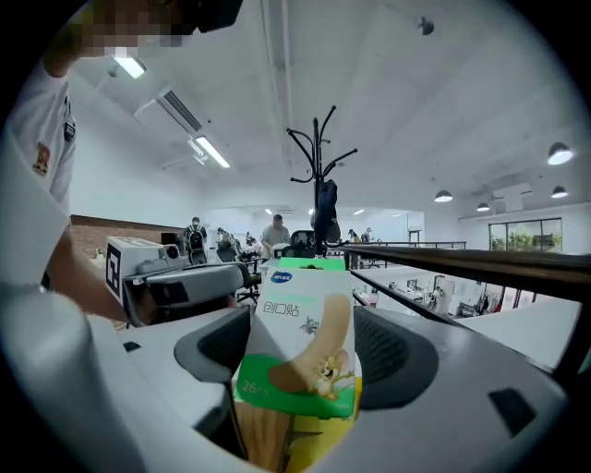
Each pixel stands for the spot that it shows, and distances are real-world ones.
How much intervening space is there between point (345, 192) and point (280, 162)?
7.945 ft

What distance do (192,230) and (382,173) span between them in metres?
6.056

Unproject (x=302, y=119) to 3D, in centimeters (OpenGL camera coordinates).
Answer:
(9.3, 285.8, -270.3)

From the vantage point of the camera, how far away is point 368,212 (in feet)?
17.775

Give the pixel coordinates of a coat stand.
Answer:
(319, 186)

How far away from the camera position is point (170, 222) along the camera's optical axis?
10.703ft

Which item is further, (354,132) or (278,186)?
(278,186)

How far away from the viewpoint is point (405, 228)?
5.474m

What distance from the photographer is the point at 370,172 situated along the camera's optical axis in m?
4.350

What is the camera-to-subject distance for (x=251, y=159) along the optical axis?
4.063 metres

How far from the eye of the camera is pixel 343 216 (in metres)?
5.406

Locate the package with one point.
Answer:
[300,346]

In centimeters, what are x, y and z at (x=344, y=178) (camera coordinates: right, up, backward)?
(156.5, 209.4, -438.0)

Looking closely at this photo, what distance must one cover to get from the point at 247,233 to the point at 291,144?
356.6cm

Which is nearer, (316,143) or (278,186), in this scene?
(316,143)

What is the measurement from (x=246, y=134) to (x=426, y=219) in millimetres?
7282

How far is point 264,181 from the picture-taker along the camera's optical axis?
4.502 m

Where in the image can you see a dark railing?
[463, 264]

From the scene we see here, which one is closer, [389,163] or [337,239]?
[337,239]

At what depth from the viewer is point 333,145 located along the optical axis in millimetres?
3604
